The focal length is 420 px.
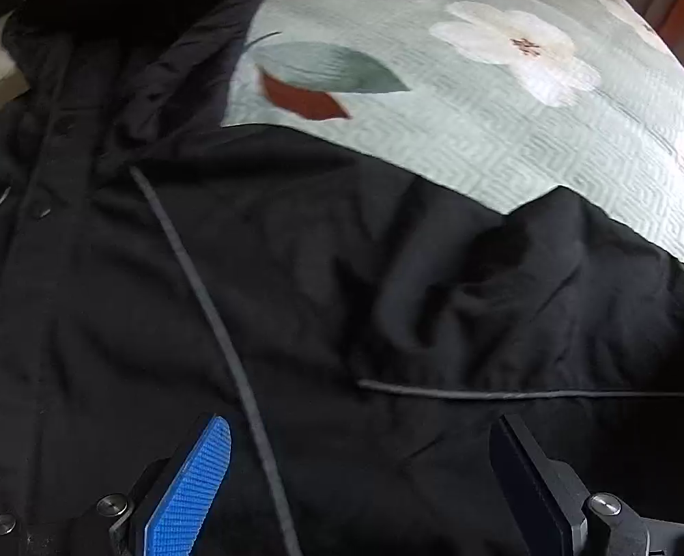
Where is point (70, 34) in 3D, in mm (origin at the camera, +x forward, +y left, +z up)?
(299, 272, 245)

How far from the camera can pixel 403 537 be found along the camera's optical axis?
16.1 centimetres

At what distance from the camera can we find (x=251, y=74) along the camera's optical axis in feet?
1.065

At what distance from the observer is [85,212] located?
9.28 inches

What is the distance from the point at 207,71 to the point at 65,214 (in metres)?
0.145

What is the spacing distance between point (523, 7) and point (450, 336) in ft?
1.684

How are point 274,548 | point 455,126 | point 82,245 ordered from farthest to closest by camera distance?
point 455,126, point 82,245, point 274,548

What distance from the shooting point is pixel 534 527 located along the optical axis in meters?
0.072

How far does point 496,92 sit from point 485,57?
0.061 m

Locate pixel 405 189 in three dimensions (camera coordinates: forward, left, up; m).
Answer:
(0.251, -0.039, 0.055)

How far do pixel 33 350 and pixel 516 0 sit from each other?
0.660 m

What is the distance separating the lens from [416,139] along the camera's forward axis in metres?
0.299

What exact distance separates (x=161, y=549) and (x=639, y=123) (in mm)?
519

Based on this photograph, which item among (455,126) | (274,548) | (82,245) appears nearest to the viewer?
(274,548)

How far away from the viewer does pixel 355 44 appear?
358mm

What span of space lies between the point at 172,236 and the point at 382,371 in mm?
140

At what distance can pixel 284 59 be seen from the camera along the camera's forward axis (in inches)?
13.31

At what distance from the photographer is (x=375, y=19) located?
1.263 ft

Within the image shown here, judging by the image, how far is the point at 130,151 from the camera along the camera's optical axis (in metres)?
0.246

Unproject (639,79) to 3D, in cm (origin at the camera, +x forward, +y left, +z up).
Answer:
(40.5, -38.7, 27.2)

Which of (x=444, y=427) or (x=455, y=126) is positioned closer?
(x=444, y=427)

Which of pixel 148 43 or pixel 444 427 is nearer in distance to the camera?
pixel 444 427
